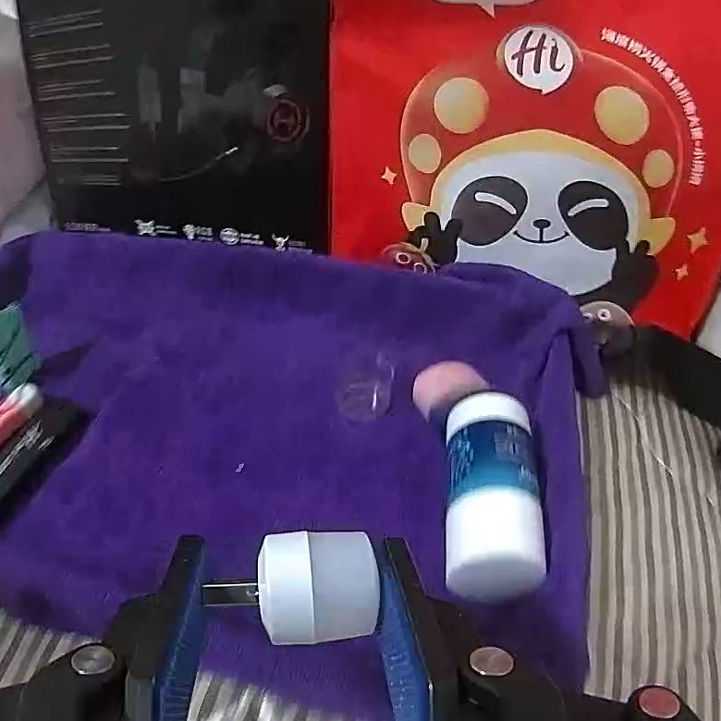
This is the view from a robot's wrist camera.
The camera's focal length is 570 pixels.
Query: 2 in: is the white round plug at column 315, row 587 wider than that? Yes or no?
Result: No.
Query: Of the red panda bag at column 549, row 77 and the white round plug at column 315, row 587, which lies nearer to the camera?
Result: The white round plug.
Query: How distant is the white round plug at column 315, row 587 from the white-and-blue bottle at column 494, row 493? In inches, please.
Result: 4.2 in.
